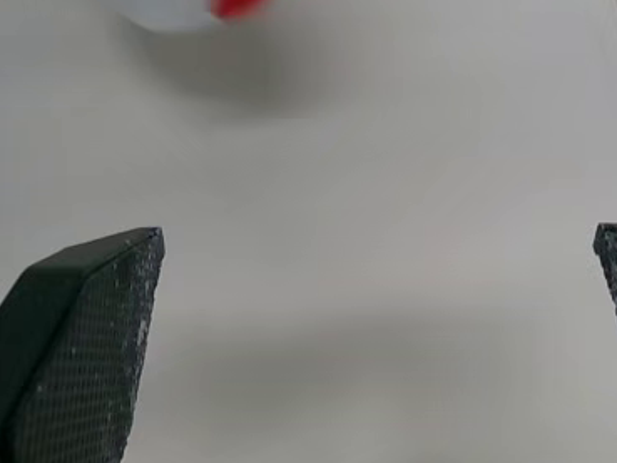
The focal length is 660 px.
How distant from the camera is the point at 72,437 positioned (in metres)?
0.069

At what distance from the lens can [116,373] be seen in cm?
8.3

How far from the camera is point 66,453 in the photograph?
0.068m

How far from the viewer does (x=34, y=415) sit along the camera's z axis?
61mm

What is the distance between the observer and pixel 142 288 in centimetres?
9.7

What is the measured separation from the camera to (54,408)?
0.065m

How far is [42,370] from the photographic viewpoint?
6.3cm
